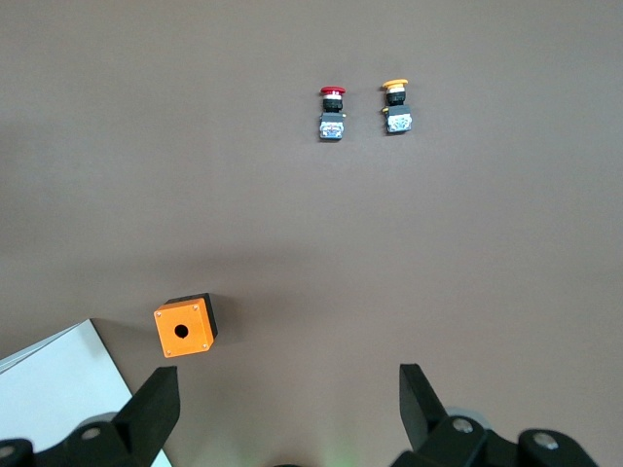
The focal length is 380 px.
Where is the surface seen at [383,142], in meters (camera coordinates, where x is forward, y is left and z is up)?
(0.607, -0.112, 0.149)

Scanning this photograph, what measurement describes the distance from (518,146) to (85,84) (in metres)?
0.703

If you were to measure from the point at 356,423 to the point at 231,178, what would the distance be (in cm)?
48.6

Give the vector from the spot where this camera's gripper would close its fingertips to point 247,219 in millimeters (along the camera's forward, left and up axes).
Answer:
(460, 98, 86)

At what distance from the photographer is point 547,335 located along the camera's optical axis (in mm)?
655

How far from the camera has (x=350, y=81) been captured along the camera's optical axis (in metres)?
0.593

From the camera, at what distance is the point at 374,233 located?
2.061 ft

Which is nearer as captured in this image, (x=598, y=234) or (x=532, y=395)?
(x=598, y=234)

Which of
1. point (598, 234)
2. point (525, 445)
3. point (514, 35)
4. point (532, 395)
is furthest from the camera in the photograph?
point (532, 395)

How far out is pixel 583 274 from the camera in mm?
640

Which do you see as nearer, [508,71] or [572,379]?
[508,71]

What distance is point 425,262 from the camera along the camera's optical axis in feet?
2.085

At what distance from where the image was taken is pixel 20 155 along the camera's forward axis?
1.987 feet

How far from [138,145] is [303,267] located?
1.092ft

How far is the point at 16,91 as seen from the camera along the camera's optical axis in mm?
592

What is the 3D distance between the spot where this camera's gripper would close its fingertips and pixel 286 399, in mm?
558

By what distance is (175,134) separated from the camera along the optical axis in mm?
604

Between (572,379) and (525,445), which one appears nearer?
(525,445)

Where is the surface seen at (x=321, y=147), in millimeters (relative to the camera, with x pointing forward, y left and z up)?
(608, -13, 141)

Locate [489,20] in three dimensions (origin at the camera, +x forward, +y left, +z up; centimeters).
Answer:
(58.1, -27.3, 33.4)

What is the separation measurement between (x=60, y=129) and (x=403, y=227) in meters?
0.579

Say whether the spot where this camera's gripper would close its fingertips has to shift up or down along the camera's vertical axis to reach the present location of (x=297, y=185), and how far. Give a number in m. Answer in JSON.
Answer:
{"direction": "up", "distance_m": 0.141}

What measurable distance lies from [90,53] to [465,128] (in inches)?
23.91

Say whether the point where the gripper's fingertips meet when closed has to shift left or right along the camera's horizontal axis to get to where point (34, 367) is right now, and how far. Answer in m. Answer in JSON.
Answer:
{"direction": "left", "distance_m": 0.358}

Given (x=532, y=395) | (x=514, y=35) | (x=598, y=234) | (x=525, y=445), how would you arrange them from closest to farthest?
(x=525, y=445) → (x=514, y=35) → (x=598, y=234) → (x=532, y=395)

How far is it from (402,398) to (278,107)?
0.532 metres

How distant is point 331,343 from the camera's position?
655 mm
